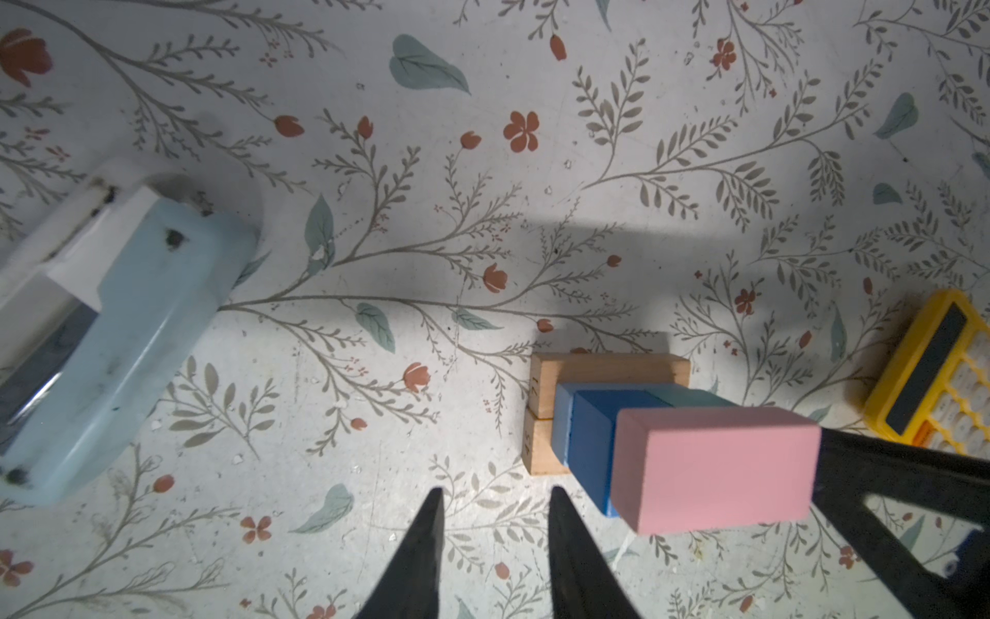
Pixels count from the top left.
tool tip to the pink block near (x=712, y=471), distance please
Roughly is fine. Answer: Approximately 0.06 meters.
